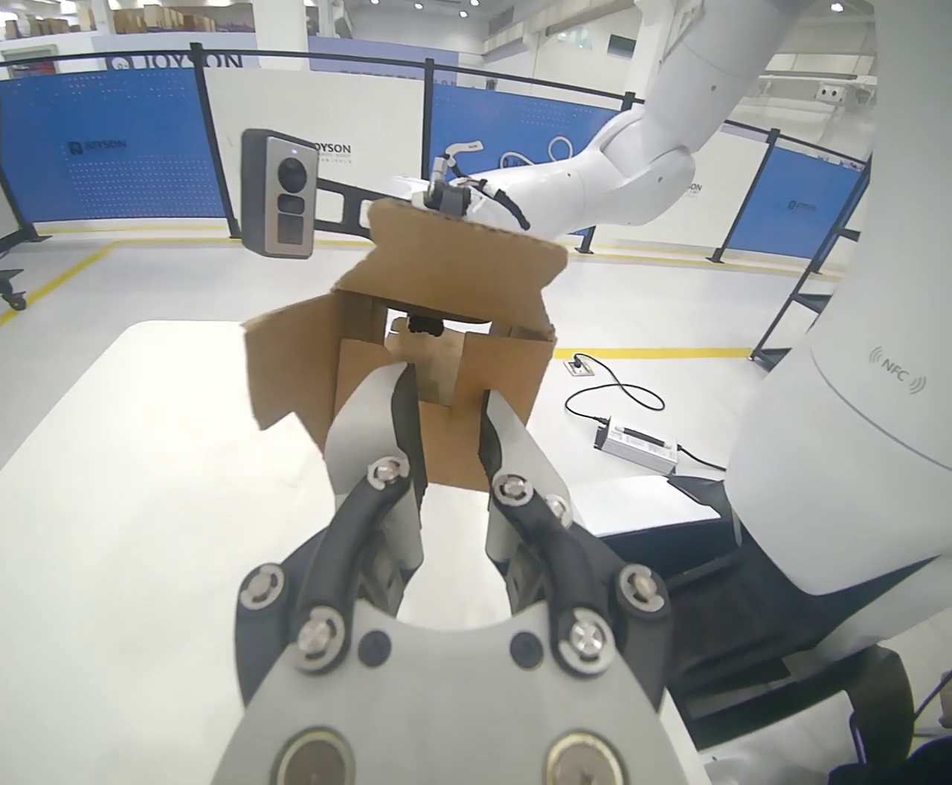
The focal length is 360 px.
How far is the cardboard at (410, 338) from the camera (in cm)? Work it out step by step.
Real span ≈ 8.8 cm
Edges: (294, 304), (541, 377)
Span in the image = √((541 - 294)² + (377 - 304)²) = 258 px
Distance = focal length · real span / span in the image = 360 · 8.8 / 258 = 12.3 cm
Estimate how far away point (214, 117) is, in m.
2.165
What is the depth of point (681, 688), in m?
0.540
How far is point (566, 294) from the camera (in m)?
2.440
